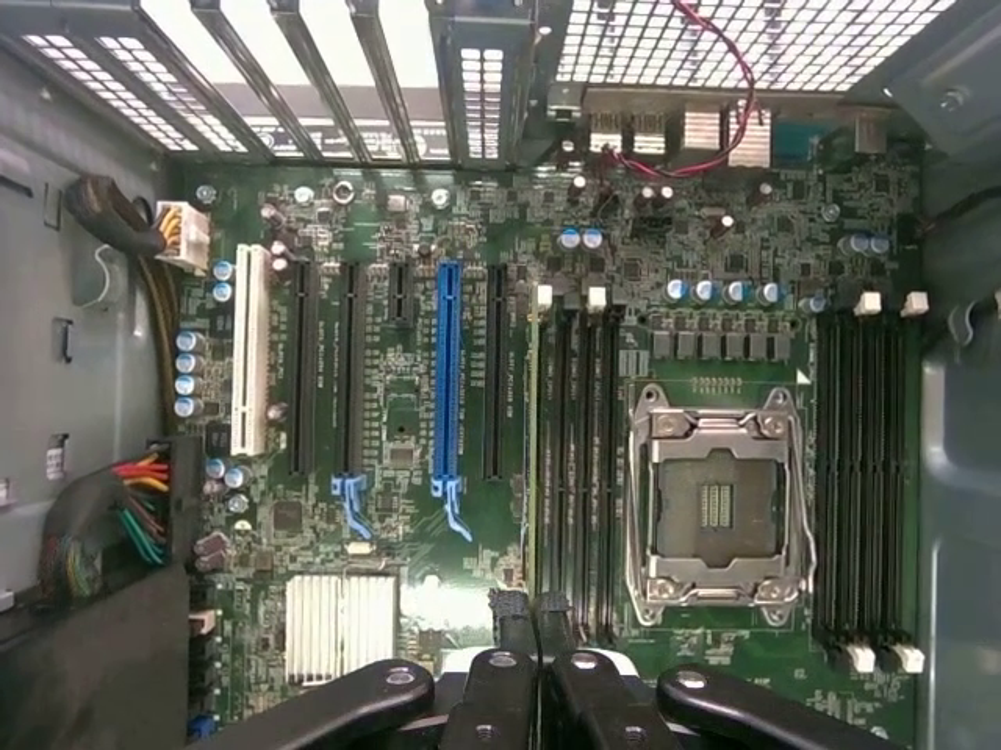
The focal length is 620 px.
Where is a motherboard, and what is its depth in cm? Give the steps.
Pixel: (591, 383)
Edges: (207, 445), (917, 445)
Apparent size = 917 - 207 = 710 px
True size ≈ 30.9 cm
Distance from the camera = focal length × true size / apparent size = 620 × 30.9 / 710 = 27.0 cm
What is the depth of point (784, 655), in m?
0.27
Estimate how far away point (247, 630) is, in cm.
26.3
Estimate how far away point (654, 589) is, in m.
0.26
